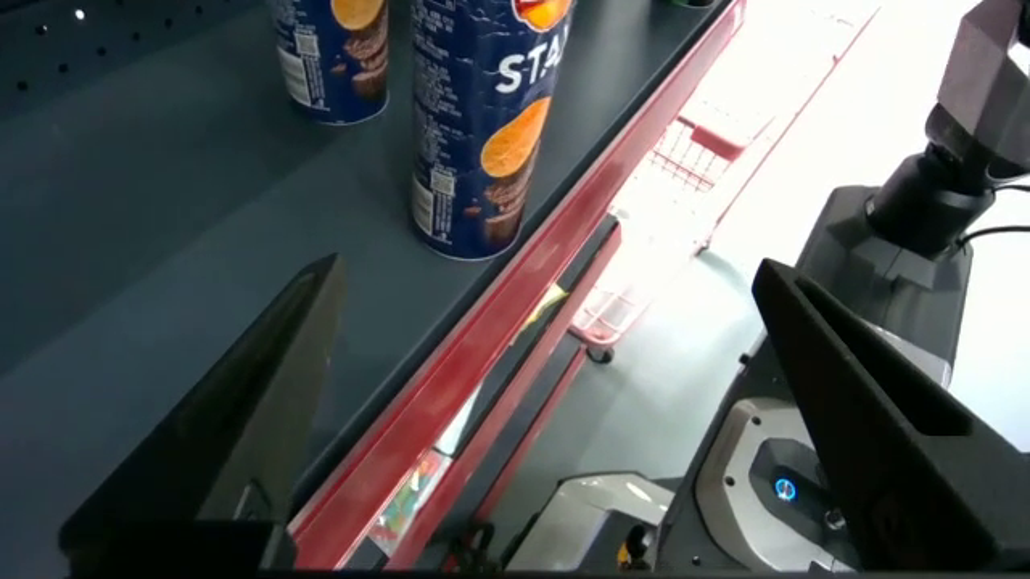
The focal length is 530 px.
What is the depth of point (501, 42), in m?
0.203
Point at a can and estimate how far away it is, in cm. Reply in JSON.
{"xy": [333, 47], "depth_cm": 31.7}
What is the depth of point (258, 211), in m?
0.314
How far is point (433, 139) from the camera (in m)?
0.247
